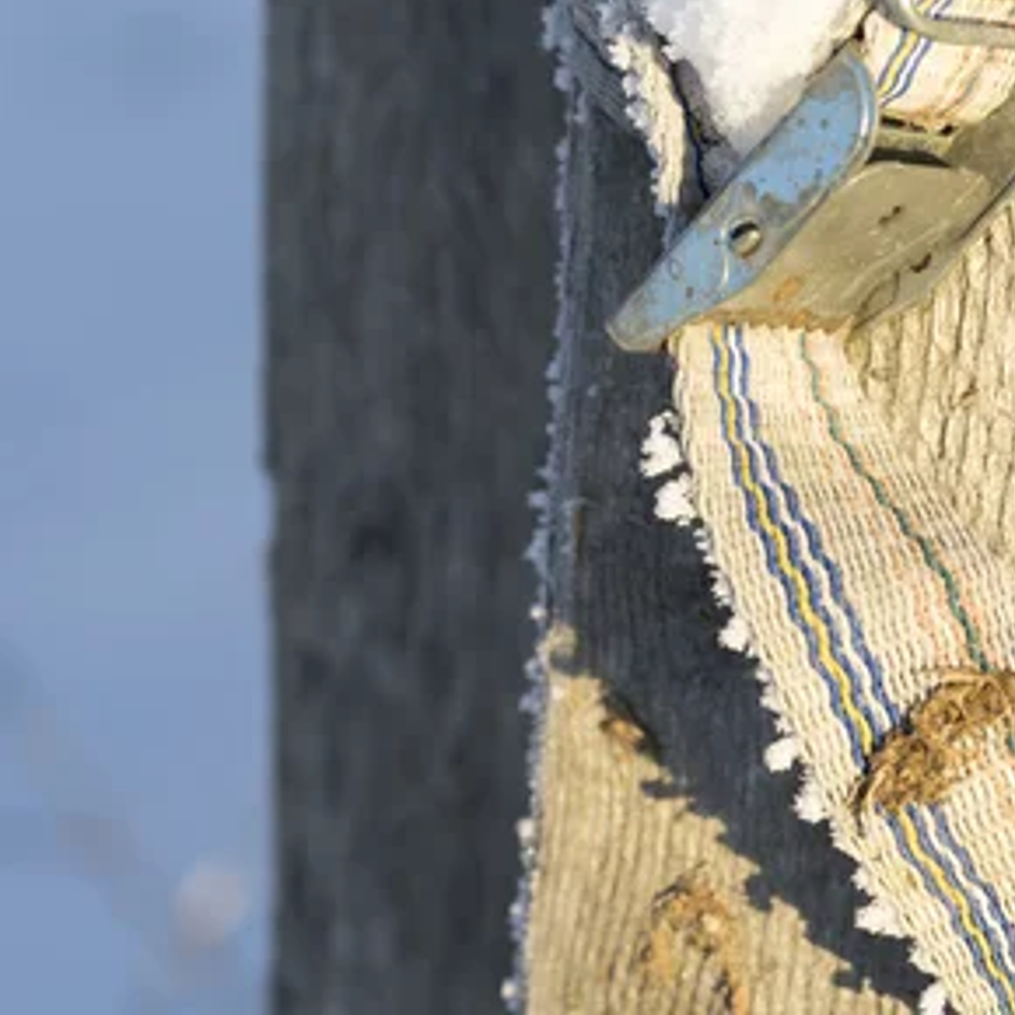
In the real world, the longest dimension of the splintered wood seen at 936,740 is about 26 mm.
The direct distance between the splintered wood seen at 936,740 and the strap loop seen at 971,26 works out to 87 mm.
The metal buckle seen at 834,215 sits 384 mm from the camera.
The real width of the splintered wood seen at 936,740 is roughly 10 mm.
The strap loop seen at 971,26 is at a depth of 379 mm.
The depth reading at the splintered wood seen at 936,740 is 394 mm.
